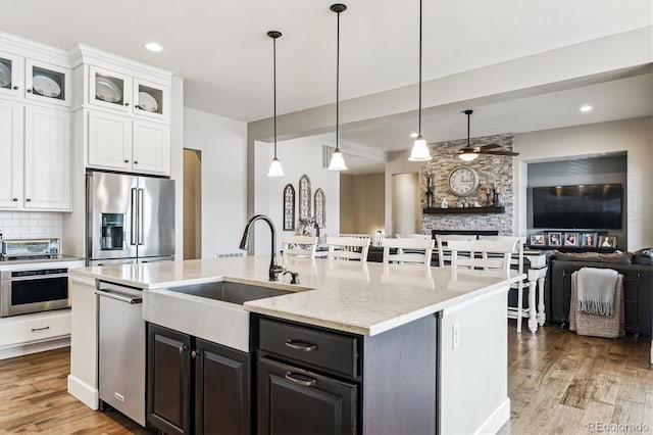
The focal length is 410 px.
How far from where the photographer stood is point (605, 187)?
7684 millimetres

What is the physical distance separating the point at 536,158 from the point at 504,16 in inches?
204

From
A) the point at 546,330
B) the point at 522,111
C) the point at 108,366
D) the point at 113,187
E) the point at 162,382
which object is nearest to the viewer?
the point at 162,382

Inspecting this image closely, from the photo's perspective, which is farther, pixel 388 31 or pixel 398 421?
pixel 388 31

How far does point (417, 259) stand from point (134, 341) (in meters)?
2.16

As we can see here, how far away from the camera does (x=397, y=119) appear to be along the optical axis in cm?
516

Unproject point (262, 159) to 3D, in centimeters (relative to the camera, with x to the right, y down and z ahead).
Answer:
(-103, -93, 664)

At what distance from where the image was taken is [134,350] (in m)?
2.25

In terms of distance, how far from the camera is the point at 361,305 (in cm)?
159

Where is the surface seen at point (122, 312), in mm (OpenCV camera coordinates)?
(-1153, 540, 2326)

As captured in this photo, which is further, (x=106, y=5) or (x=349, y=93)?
(x=349, y=93)

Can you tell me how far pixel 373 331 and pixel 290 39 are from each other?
10.2ft

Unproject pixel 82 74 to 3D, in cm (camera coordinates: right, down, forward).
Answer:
(-233, -137, 392)

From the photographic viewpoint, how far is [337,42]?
367cm

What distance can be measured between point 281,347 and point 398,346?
436 mm

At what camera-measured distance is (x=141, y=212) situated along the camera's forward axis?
4160mm

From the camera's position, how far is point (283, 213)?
720cm

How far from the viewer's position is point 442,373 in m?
1.81

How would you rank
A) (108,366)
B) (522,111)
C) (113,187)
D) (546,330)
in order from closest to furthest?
(108,366) → (113,187) → (546,330) → (522,111)

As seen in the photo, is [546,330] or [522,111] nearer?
[546,330]

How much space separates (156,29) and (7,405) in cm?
299

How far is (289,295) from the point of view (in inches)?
70.7

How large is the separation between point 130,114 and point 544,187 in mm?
7647
